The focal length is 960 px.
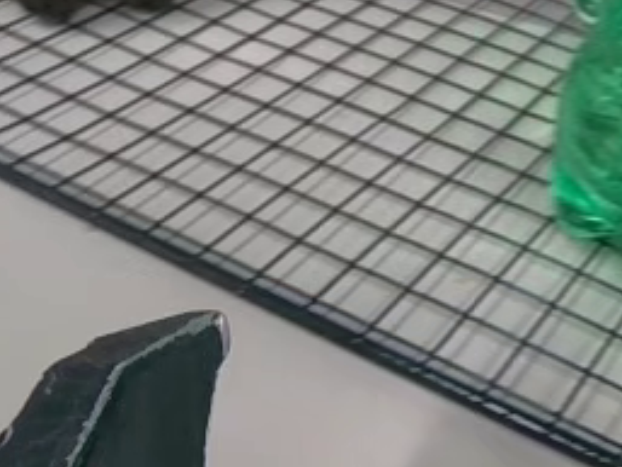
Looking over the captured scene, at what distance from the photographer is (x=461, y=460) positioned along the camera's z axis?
156 mm

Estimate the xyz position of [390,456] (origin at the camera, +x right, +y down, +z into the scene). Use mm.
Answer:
(13, 36, 157)

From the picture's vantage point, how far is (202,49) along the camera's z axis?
0.262 meters

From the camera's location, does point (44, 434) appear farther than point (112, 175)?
No

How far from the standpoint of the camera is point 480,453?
0.514ft

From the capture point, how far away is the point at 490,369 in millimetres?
171

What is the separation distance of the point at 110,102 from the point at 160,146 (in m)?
0.023

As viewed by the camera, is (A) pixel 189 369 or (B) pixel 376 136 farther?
(B) pixel 376 136

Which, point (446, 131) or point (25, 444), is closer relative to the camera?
point (25, 444)

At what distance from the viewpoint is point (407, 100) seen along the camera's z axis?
245 mm

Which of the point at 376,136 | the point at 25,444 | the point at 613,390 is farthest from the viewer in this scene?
the point at 376,136

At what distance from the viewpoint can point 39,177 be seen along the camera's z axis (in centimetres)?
21.2

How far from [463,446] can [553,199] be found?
7.1 cm

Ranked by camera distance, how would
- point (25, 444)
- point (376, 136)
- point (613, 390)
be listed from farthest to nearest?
1. point (376, 136)
2. point (613, 390)
3. point (25, 444)

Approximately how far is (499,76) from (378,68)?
0.108 ft

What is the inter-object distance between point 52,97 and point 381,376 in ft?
0.377

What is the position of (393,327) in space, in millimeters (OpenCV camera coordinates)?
(16, 18, 179)

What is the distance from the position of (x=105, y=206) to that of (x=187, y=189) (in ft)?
0.056

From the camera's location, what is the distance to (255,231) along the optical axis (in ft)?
0.655

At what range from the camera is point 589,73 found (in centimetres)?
18.3

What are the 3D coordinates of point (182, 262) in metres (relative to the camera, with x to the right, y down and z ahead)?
(-0.024, 0.006, 0.191)

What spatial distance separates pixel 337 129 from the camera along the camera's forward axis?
0.232 meters
